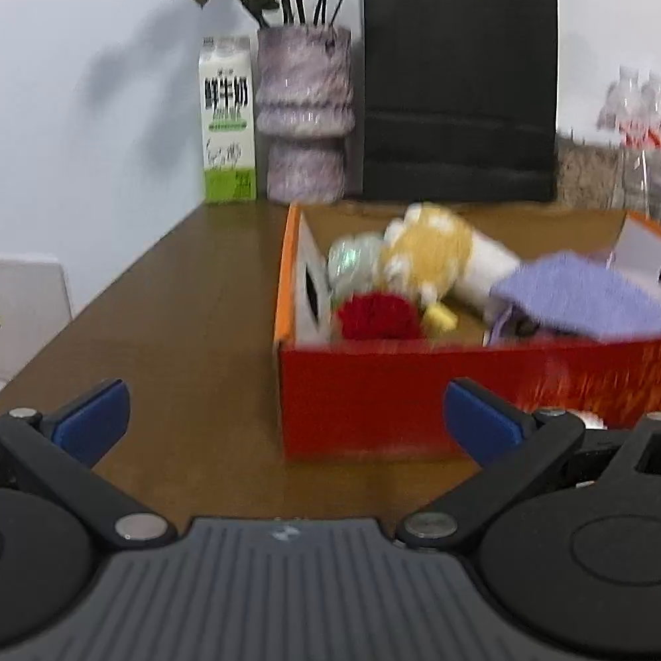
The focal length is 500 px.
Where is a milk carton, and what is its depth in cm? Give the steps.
Position in the image: (227, 96)
Edge pixels: (201, 120), (253, 118)
Size in pixels = √((253 − 201)² + (120 − 118)²) = 52 px
Physical size ≈ 7.2 cm
Distance = focal length × physical size / size in pixels = 500 × 7.2 / 52 = 69.2 cm
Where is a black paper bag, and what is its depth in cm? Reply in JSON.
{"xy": [459, 48], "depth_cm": 56.3}
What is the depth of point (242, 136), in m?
0.671
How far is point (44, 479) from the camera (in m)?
0.067
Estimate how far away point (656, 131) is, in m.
0.590
